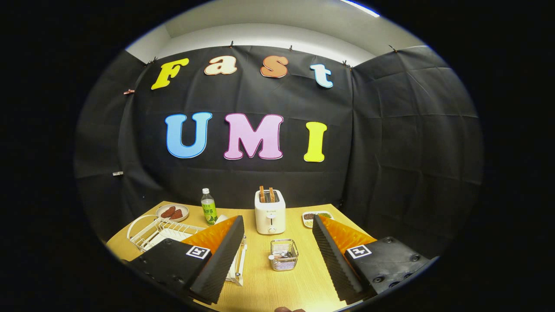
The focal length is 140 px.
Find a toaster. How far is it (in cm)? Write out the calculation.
Location: (269, 211)
Endpoints: (254, 210), (285, 210)
Apparent size = 285 - 254 = 31 px
True size ≈ 11.5 cm
Distance = focal length × true size / apparent size = 140 × 11.5 / 31 = 51.9 cm
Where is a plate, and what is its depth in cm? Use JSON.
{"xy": [181, 218], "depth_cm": 49.7}
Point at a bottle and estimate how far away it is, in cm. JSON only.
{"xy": [209, 206], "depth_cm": 50.5}
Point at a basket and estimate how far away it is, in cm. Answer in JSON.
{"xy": [284, 255], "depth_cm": 36.0}
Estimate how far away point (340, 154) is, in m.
0.980
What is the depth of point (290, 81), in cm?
79.9
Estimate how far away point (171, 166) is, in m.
0.671
